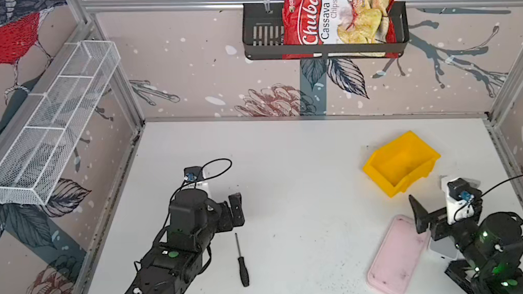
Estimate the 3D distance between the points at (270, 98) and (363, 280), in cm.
63.5
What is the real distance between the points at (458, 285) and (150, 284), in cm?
68.8
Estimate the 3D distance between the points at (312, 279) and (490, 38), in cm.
82.3
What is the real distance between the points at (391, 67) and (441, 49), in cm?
14.9
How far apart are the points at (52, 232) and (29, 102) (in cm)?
30.2
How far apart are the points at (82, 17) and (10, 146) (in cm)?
43.0
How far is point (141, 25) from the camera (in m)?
1.01
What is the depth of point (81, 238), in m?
0.97
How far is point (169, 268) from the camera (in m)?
0.58
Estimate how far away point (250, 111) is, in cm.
125.5
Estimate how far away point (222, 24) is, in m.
1.01
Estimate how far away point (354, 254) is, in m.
0.93
